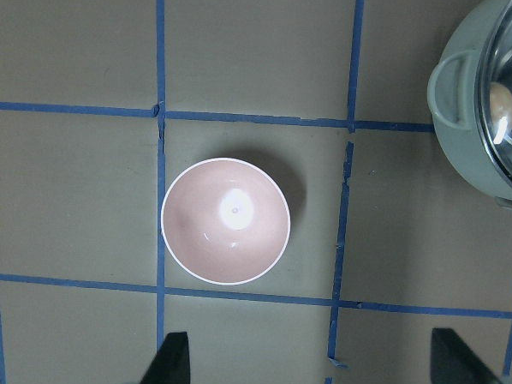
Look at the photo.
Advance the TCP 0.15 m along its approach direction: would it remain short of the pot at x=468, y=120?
yes

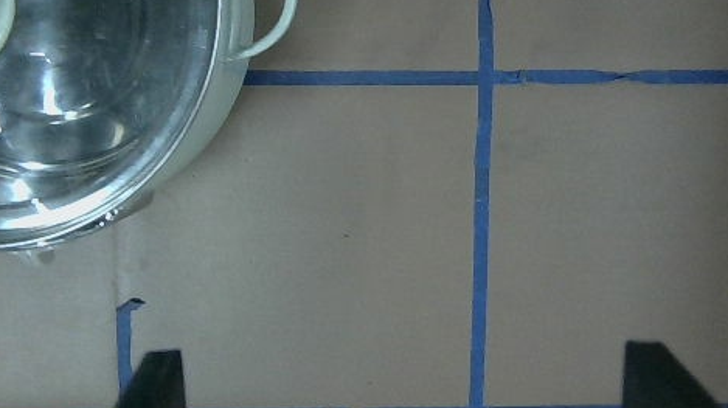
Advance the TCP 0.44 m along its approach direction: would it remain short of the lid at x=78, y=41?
no

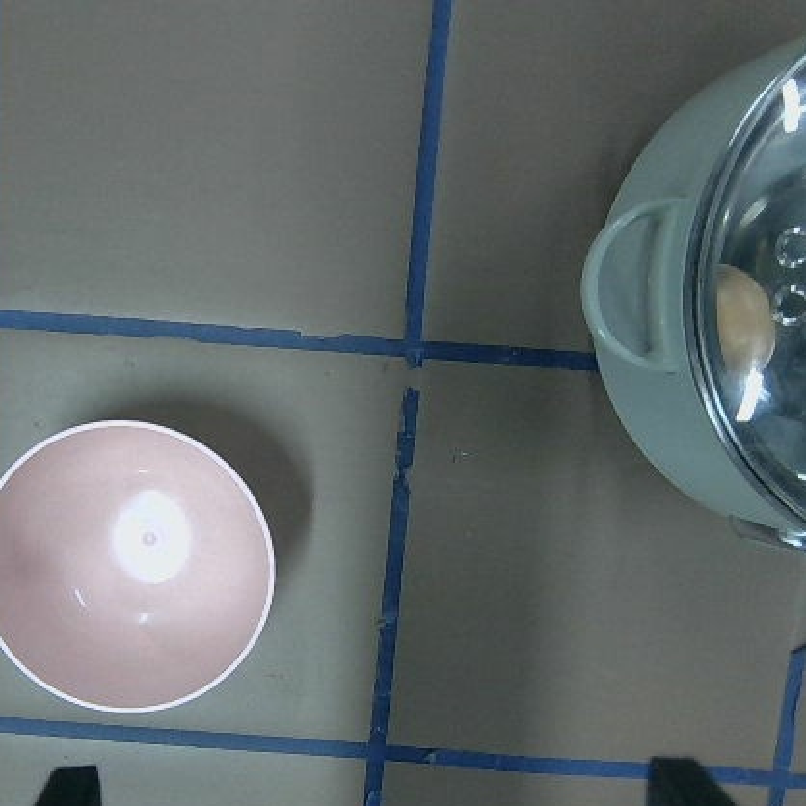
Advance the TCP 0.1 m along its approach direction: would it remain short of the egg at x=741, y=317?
yes

